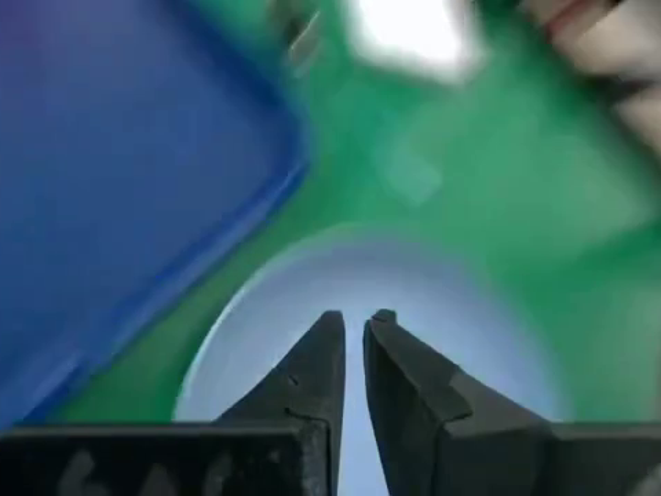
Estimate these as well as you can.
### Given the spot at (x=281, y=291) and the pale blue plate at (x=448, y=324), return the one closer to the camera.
It's the spot at (x=281, y=291).

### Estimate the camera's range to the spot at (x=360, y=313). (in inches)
The spot at (x=360, y=313) sits about 11.5in away.

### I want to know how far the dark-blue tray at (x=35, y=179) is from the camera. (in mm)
Depth: 230mm.

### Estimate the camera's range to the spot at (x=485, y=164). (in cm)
Estimated at 43.5cm.

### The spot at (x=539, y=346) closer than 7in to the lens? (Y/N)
N

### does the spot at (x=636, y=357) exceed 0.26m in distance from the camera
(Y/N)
Y

